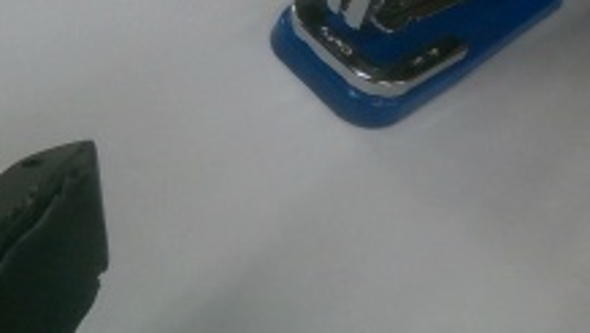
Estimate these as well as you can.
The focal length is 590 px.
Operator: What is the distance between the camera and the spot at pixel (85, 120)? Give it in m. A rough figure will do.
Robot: Roughly 0.17 metres.
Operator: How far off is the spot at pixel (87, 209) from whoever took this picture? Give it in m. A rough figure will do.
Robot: Roughly 0.09 metres.
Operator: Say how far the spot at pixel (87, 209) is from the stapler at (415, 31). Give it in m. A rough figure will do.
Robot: Roughly 0.15 metres.
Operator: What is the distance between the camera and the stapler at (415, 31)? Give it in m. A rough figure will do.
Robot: Roughly 0.20 metres.
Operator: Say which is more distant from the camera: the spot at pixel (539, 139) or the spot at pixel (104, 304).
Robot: The spot at pixel (539, 139).
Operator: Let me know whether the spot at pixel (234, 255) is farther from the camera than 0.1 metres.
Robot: Yes.
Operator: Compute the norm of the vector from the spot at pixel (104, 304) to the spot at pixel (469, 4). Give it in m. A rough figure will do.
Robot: Roughly 0.16 metres.
